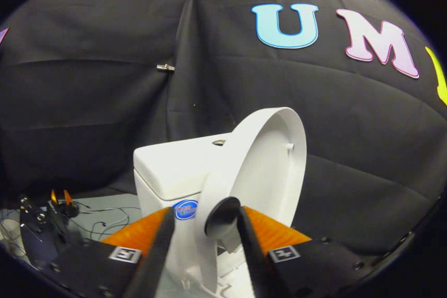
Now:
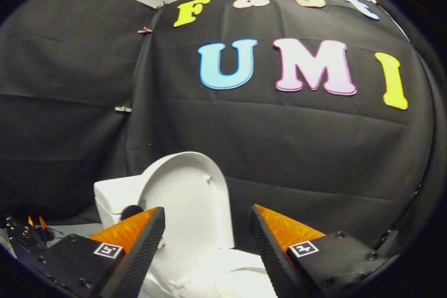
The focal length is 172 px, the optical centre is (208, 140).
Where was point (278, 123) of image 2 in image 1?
[348, 93]
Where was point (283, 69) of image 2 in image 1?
[352, 38]
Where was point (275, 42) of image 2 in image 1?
[337, 11]
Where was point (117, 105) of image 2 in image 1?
[159, 63]
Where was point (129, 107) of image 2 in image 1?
[172, 65]
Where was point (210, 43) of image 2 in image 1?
[264, 3]
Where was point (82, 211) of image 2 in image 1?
[115, 180]
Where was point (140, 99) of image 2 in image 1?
[184, 57]
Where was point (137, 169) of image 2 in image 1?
[179, 133]
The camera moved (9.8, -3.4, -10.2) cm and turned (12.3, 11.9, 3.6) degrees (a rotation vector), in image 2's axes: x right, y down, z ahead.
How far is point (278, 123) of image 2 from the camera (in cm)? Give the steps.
In image 1: (348, 93)
Lens distortion: too large to triangulate
Depth ≈ 67.9 cm
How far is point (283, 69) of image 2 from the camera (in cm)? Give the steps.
In image 1: (352, 38)
Lens distortion: too large to triangulate
Depth ≈ 66.9 cm
